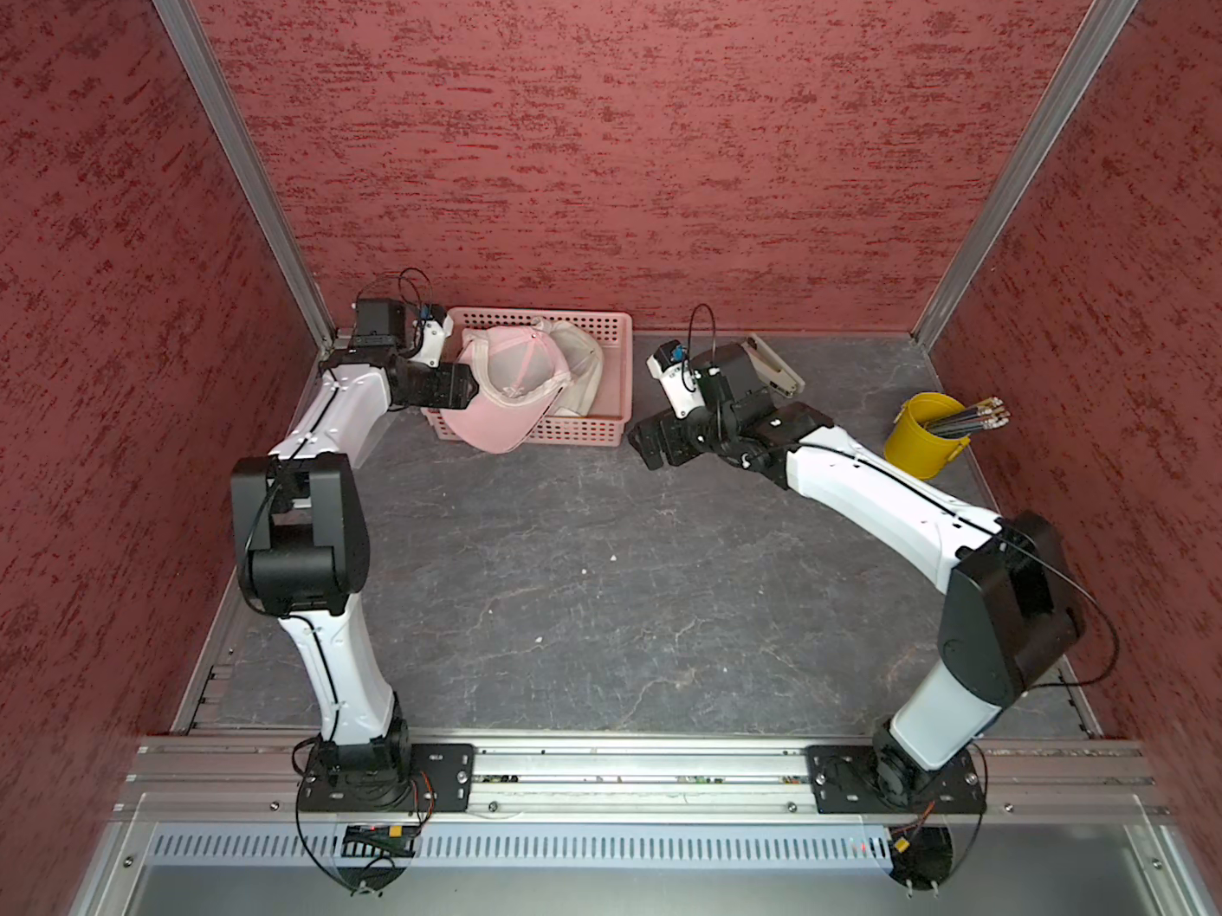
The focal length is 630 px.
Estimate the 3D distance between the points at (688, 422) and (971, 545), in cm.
34.7
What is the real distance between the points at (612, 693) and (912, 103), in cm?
93.3
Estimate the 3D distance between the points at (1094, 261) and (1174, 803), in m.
0.674
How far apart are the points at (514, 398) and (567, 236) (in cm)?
30.5
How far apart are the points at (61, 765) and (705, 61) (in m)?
1.129
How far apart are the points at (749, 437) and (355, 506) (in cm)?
38.2
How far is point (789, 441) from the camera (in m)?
0.611
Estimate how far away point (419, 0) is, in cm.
80.7
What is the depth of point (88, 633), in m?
0.693
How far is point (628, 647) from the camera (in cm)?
86.2
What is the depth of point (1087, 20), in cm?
82.6
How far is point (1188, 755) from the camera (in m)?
0.719
